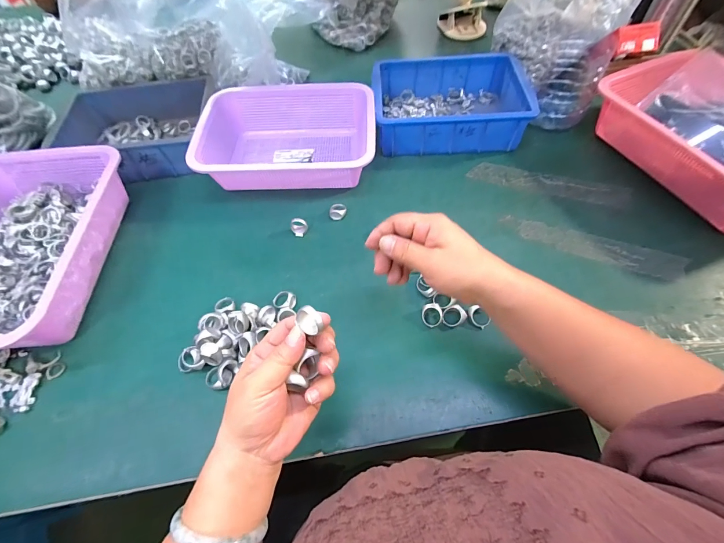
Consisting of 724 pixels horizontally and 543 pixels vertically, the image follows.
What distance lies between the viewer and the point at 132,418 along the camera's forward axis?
35.0 cm

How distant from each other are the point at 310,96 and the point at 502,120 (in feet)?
1.015

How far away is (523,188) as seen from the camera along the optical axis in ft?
1.623

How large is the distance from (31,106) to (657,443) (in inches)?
37.29

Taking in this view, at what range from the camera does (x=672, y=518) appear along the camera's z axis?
169 mm

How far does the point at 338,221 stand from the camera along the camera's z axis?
0.479 metres

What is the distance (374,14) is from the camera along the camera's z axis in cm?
70.4

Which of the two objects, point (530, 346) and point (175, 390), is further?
point (175, 390)

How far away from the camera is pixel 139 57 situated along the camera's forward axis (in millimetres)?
570

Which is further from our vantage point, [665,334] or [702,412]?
[665,334]

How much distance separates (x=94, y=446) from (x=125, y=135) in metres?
0.510

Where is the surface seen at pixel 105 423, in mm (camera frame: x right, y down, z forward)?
(-273, 162, 350)

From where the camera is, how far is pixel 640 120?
457 millimetres

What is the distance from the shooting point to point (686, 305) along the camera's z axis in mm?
388

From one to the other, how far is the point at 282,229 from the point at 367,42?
524 millimetres

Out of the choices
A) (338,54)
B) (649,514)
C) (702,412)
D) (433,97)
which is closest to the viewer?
(649,514)

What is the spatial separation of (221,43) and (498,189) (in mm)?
532

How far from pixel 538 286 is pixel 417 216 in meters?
0.115

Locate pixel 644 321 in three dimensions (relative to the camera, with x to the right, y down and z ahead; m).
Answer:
(0.330, 0.058, 0.385)

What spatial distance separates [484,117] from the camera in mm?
492

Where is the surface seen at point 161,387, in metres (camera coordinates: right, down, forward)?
(-0.223, 0.129, 0.367)

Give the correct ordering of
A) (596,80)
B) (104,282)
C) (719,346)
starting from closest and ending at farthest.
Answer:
(719,346) → (104,282) → (596,80)

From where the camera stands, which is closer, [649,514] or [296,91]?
[649,514]
